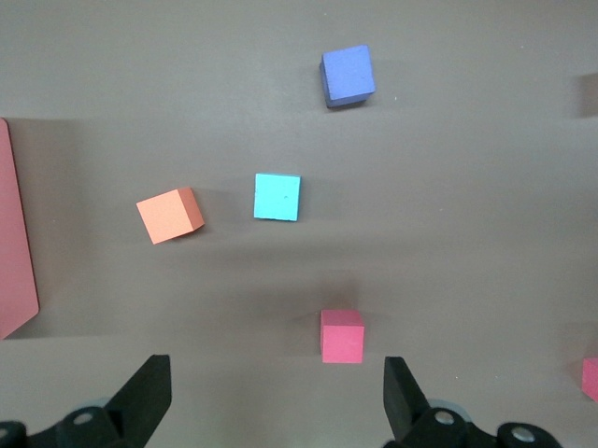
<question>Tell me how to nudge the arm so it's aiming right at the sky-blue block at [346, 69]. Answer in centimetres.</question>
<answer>right 6.6, up 23.6</answer>
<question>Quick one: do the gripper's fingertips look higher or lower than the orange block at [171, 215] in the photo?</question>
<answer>lower</answer>
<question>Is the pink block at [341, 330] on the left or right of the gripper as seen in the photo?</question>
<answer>right</answer>
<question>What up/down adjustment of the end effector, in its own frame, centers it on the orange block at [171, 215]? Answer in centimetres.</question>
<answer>up 5.1</answer>
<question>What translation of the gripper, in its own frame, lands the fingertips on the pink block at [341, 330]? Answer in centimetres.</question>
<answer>right 6.6, down 11.6, forward 34.5</answer>
